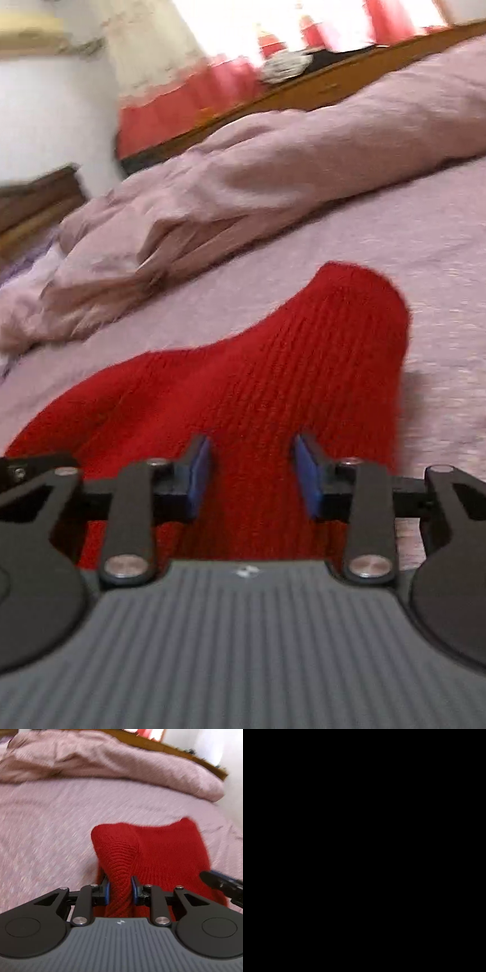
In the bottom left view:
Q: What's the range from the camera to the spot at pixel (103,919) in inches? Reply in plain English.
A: Its depth is about 2.5 inches.
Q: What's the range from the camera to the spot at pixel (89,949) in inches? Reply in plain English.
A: Its depth is about 1.7 inches.
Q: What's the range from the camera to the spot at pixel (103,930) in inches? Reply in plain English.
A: Its depth is about 2.2 inches.
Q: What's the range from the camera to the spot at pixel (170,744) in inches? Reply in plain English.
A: Its depth is about 79.6 inches.
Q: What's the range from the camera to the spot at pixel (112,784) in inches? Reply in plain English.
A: Its depth is about 21.9 inches.
